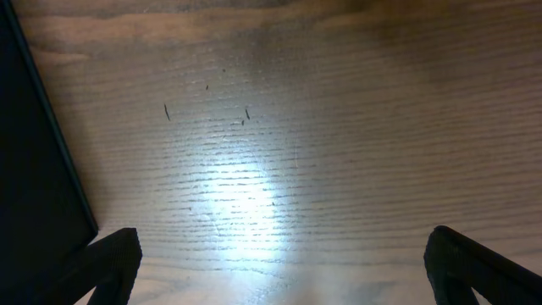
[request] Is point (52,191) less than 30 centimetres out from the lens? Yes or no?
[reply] Yes
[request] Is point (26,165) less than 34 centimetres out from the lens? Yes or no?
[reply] Yes
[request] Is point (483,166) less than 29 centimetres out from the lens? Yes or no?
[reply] Yes
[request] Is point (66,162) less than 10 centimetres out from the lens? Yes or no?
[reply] No
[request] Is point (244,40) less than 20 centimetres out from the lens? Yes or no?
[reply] Yes
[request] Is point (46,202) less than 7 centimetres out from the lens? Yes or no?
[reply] No
